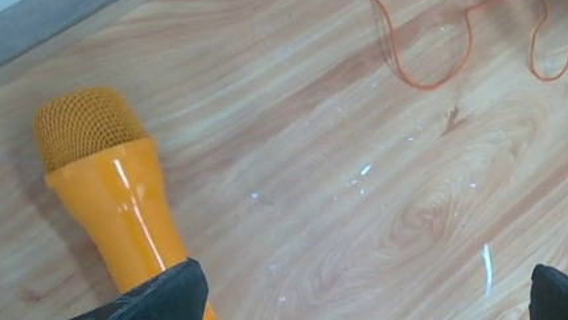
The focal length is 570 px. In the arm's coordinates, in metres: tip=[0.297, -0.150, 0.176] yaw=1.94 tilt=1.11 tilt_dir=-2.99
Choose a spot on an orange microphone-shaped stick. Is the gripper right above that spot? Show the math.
Orange microphone-shaped stick: pixel (97, 144)
Going straight down, the gripper lands at: (233, 290)
Gap right in the image ≈ -0.070 m
Gap up in the image ≈ 0.057 m
Image right, in the arm's axes = (cos(yaw), sin(yaw)) = (cos(1.94), sin(1.94)) = (-0.361, 0.933)
Image up, in the arm's axes = (-sin(yaw), cos(yaw)) = (-0.933, -0.361)
Move = gap right · image right + gap up · image up = -0.070 · (-0.361, 0.933) + 0.057 · (-0.933, -0.361) = (-0.028, -0.086) m
New position = tip + move = (0.297, -0.150) + (-0.028, -0.086) = (0.269, -0.236) m
Length of the move = √((-0.028)² + (-0.086)²) = 0.090 m
Lined up (within 0.02 m)? 0.090 ≥ 0.02, so no
